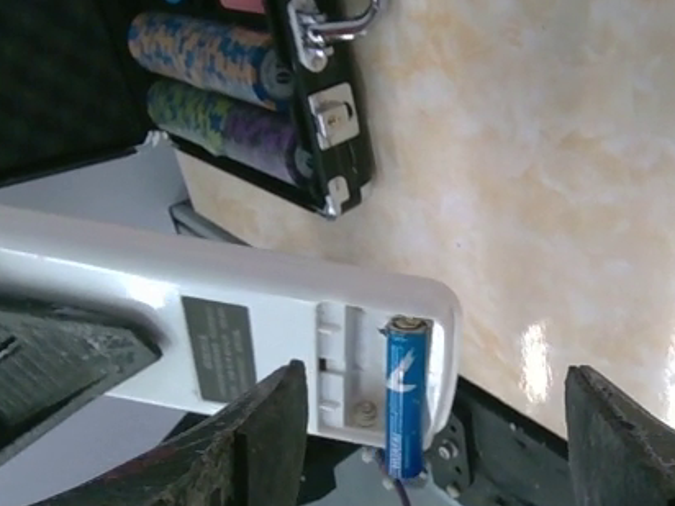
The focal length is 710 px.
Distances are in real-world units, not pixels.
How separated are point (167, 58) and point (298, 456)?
35.4 centimetres

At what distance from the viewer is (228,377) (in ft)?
0.64

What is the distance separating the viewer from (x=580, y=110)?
0.877ft

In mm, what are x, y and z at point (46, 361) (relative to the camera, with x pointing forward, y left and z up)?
(197, 74, -28)

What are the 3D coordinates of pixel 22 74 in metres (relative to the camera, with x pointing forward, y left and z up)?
(0.521, 0.209, 0.120)

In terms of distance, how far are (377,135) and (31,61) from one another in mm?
268

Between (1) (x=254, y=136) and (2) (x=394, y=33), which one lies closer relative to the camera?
(2) (x=394, y=33)

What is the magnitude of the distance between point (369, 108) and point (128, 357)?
22.9cm

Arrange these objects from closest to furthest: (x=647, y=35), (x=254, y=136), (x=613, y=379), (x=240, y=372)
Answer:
(x=240, y=372) < (x=647, y=35) < (x=613, y=379) < (x=254, y=136)

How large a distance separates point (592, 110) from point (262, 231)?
354 millimetres

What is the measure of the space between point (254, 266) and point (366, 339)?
3.3 centimetres

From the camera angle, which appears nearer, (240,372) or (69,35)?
(240,372)

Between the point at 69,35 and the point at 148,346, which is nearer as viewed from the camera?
the point at 148,346

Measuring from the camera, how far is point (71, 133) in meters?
0.54

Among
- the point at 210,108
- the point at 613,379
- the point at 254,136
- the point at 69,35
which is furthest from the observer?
the point at 69,35

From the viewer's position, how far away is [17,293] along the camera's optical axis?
0.644 feet

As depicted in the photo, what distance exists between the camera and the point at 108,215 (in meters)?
0.70

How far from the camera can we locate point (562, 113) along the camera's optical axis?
0.902ft

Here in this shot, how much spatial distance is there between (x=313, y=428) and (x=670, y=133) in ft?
0.52

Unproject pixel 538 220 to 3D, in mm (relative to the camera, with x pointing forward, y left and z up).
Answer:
(315, -92, 15)

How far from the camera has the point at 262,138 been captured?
39.9 cm

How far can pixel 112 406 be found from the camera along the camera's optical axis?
30.13 inches

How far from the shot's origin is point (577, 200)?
0.29m
